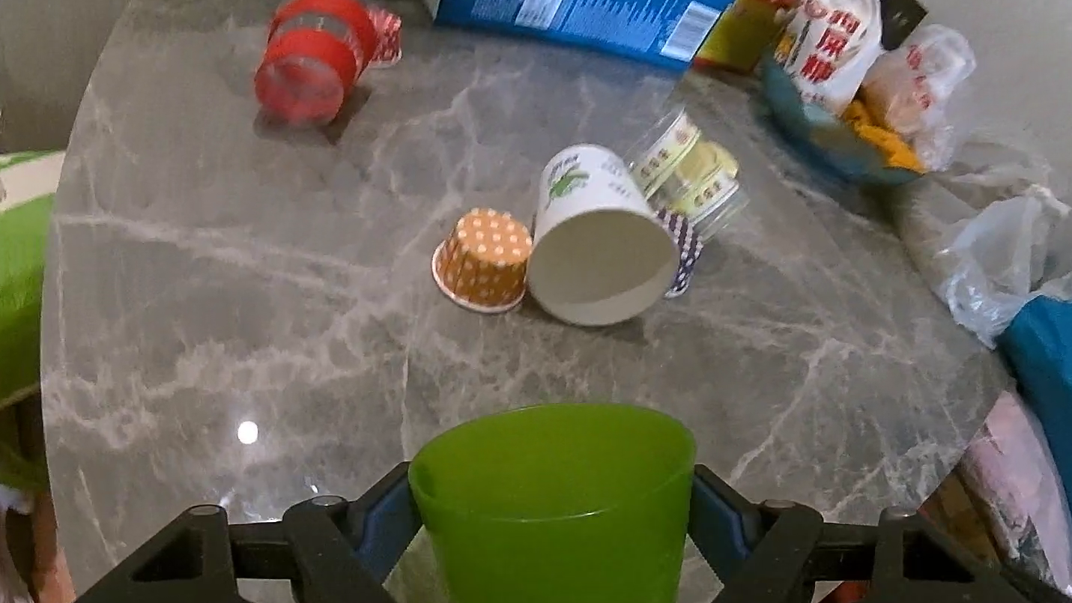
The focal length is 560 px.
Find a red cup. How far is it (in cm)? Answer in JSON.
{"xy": [312, 56], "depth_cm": 25.2}
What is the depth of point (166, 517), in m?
0.16
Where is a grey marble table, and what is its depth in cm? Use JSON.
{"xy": [252, 281], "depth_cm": 22.3}
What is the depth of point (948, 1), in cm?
66.6
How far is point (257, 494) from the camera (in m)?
0.18
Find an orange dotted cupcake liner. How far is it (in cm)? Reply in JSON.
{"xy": [485, 258], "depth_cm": 24.5}
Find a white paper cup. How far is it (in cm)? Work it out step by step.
Position in the image: (597, 243)
Edges: (526, 280), (647, 202)
Span in pixels = √((647 − 526)² + (280 − 202)²) = 144 px
Real span ≈ 6.6 cm
Distance = focal length × real span ÷ span in pixels = 560 × 6.6 ÷ 144 = 25.7 cm
